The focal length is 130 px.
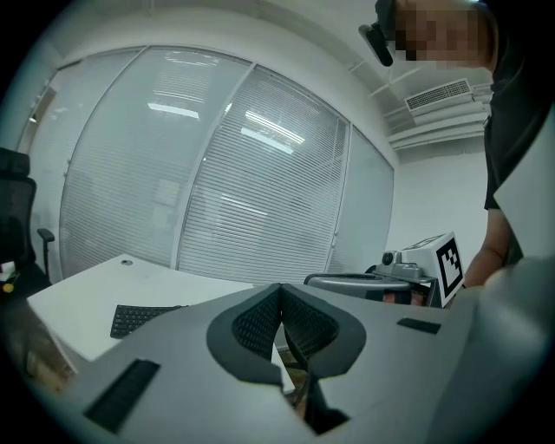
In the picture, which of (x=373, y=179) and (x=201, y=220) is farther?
(x=373, y=179)

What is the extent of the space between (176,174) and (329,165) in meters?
1.048

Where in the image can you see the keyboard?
[139, 317]

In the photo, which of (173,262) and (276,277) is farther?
(276,277)

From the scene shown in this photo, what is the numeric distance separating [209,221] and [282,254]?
1.599ft

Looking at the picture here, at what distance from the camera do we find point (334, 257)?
1024 mm

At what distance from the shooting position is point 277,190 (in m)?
0.805

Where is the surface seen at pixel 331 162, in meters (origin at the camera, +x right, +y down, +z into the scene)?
(0.437, -0.486, 0.974)

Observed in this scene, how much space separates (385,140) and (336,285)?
226.3 centimetres

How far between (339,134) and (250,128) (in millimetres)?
825

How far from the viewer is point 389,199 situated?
140.3 centimetres

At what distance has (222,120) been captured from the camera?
0.637 meters

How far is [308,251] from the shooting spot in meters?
0.918

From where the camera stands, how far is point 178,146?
0.559m

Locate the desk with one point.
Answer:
(78, 299)

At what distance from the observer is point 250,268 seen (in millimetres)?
760

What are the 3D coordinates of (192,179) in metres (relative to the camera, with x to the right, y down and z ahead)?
(-0.458, -0.228, 0.605)

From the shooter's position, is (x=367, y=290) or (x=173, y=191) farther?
(x=173, y=191)

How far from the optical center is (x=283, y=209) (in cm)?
82.5
